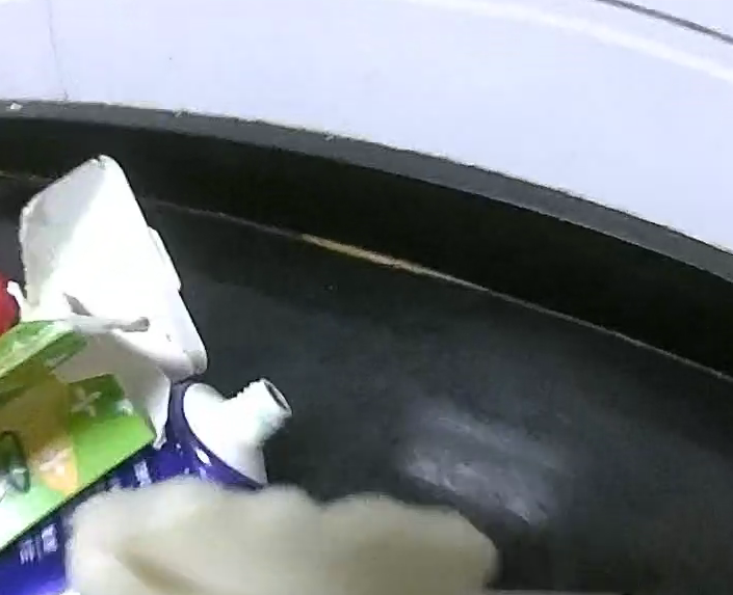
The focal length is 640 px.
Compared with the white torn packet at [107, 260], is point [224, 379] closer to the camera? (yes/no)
no
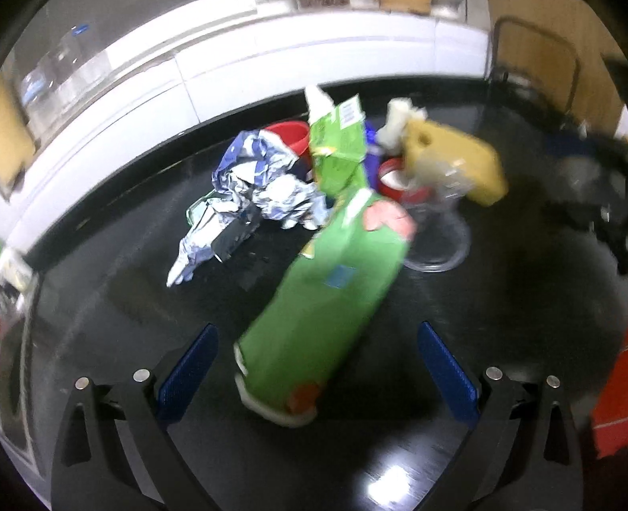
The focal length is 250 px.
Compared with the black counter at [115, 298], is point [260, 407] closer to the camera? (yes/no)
yes
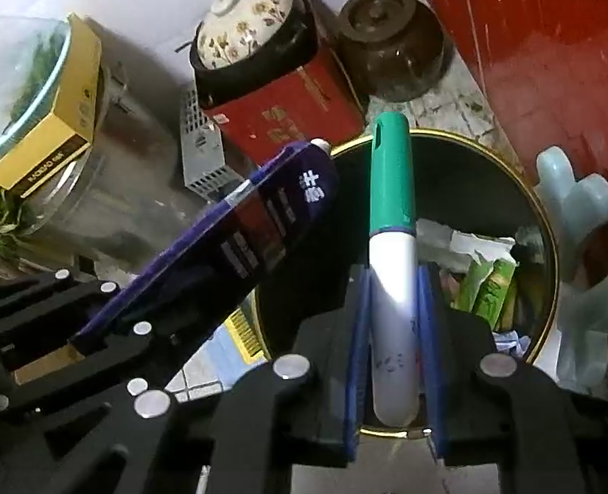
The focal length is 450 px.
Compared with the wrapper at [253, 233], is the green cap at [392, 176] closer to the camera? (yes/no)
yes
